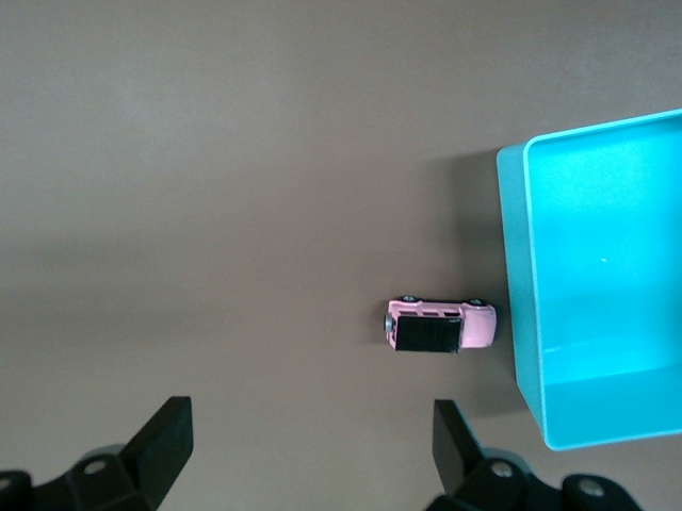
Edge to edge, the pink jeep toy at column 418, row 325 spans 5.7 centimetres.
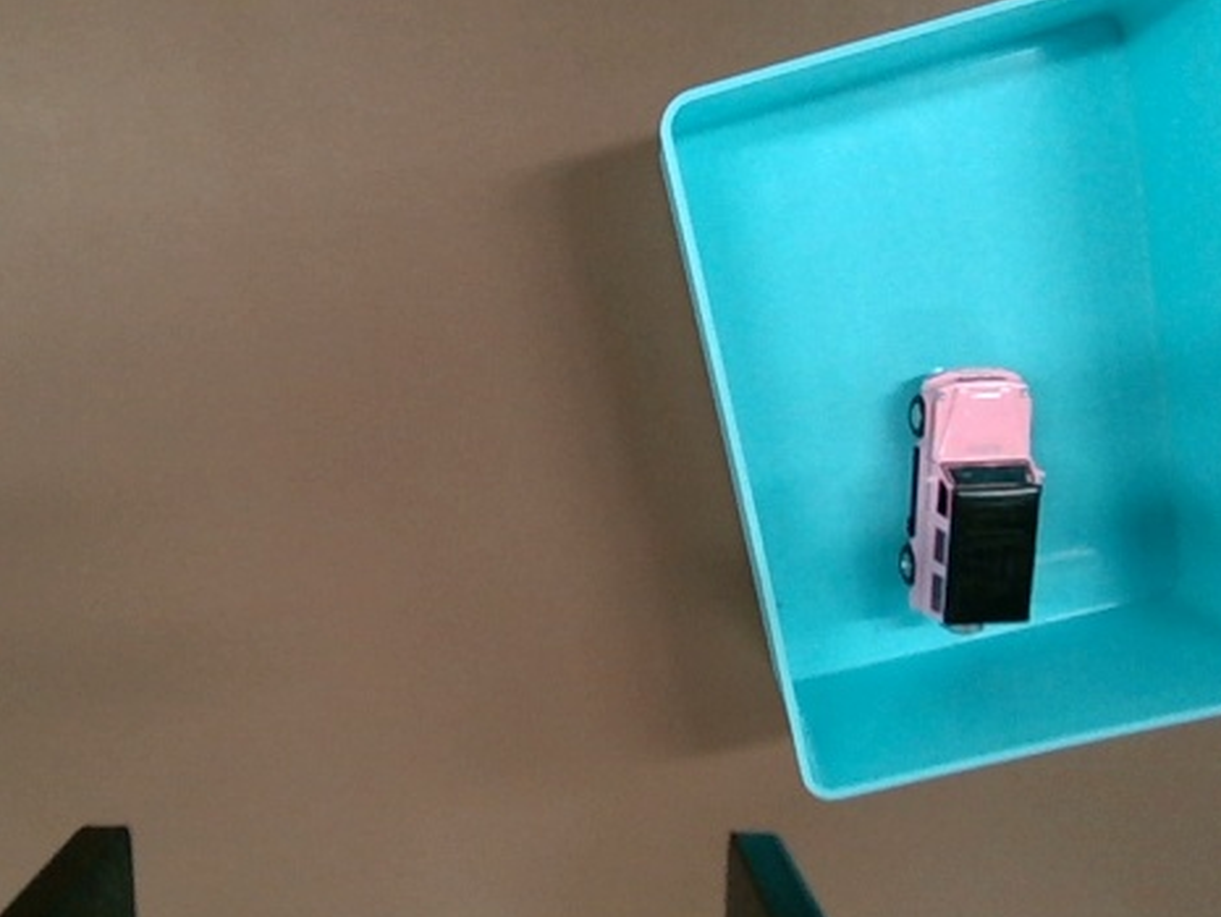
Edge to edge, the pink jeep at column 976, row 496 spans 6.1 centimetres.
